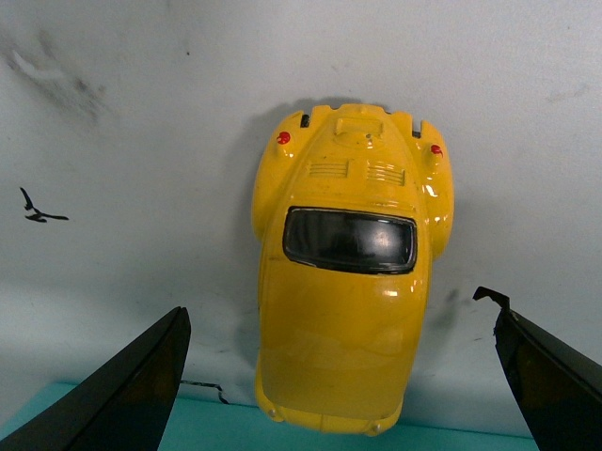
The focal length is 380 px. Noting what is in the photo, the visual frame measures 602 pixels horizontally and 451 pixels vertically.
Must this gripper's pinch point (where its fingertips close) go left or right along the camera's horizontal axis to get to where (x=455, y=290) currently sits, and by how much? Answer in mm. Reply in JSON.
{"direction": "right", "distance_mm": 38}

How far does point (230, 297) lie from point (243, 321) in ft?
0.04

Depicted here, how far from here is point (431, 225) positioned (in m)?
0.08

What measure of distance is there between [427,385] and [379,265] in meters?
0.08

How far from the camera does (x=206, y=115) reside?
9.6 centimetres

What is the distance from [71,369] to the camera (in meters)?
0.16

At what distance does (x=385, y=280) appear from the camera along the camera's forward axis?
0.239 ft

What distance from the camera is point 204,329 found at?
0.14 m

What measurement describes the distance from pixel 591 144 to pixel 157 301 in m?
0.13

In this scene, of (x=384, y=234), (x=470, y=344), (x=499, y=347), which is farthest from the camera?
(x=470, y=344)

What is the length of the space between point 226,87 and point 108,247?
0.07m

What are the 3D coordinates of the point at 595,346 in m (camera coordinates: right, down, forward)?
(0.093, 0.036, 0.117)

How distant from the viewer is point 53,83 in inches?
3.80

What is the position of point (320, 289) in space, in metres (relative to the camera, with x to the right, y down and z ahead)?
(0.004, 0.012, 0.075)

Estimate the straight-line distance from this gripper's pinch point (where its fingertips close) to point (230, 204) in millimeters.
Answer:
41

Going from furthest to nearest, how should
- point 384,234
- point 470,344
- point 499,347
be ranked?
point 470,344
point 499,347
point 384,234

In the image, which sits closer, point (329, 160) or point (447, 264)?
point (329, 160)

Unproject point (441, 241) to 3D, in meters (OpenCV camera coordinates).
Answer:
(0.032, 0.002, 0.085)

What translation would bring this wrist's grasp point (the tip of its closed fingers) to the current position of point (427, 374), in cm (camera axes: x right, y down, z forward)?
(3.6, 2.9, 3.0)

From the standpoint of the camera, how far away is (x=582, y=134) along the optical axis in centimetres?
8.7

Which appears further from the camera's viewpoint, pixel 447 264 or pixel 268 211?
pixel 447 264

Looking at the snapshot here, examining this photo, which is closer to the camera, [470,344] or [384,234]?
[384,234]

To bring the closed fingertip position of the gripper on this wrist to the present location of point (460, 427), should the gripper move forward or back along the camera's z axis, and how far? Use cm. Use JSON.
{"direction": "forward", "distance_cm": 4.1}

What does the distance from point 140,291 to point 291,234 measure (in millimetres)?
79

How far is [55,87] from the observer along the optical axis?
0.10 meters

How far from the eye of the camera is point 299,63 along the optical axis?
3.43 inches

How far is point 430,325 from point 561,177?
0.186 ft
